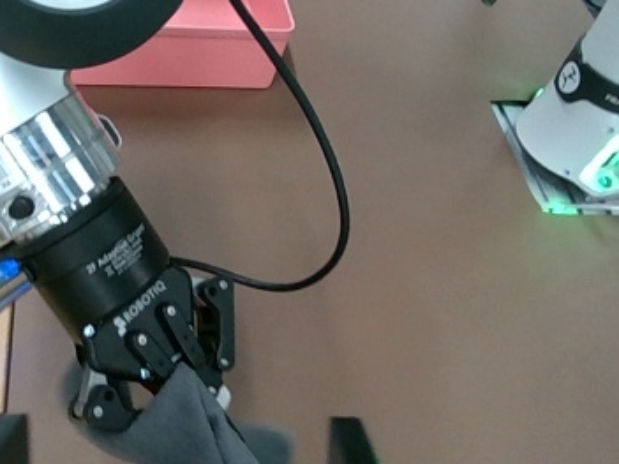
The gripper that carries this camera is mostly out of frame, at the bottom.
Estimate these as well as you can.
would 10 centimetres of forward travel leave the gripper short of the grey cloth at pixel [184, 436]
Answer yes or no.
Answer:
Yes
